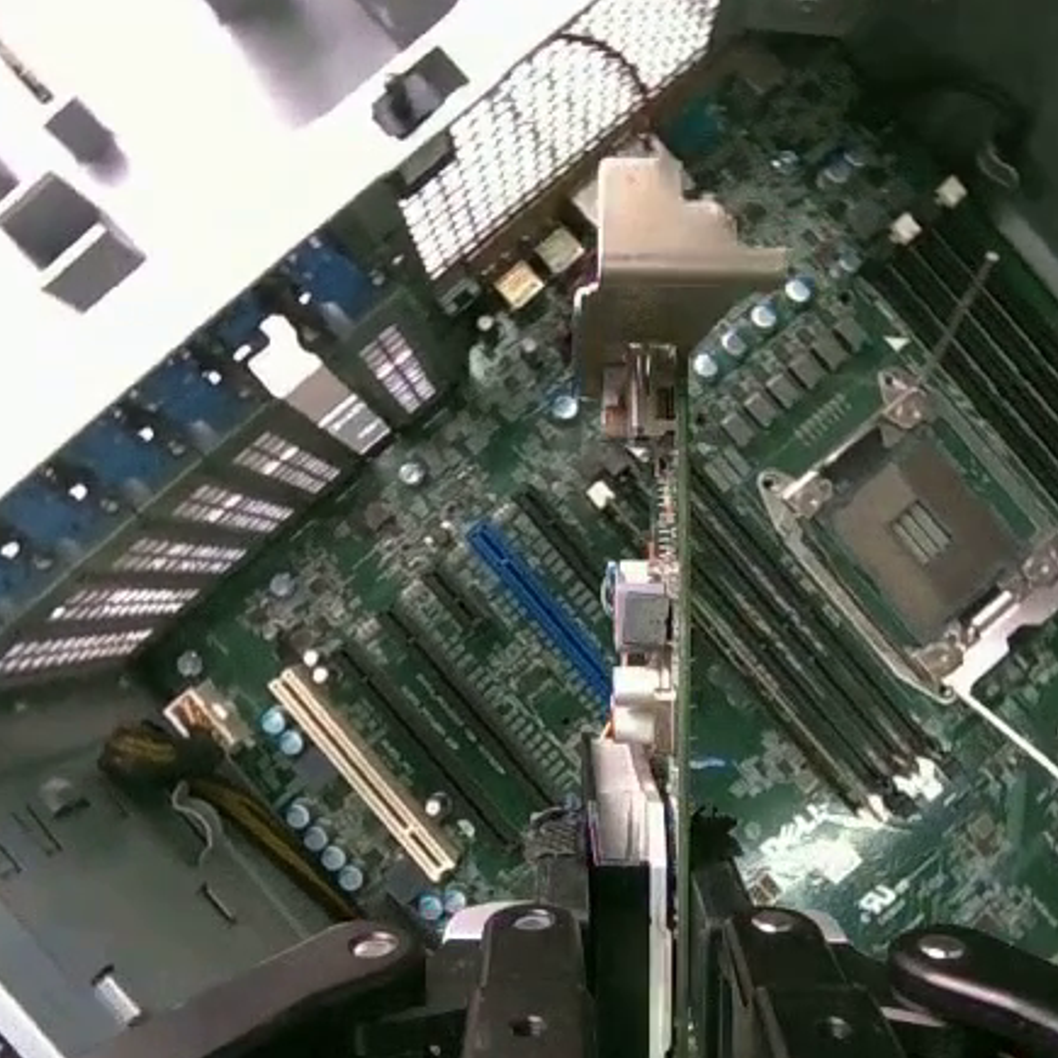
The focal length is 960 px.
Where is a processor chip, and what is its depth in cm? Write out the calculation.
Location: (935, 548)
Edge pixels: (871, 475), (976, 600)
Size in pixels = √((976 - 871)² + (600 - 475)²) = 163 px
Real size ≈ 5.6 cm
Depth = focal length · real size / size in pixels = 960 · 5.6 / 163 = 33.0 cm
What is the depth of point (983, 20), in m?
0.274
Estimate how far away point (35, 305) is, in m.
0.344
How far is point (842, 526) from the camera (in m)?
0.329
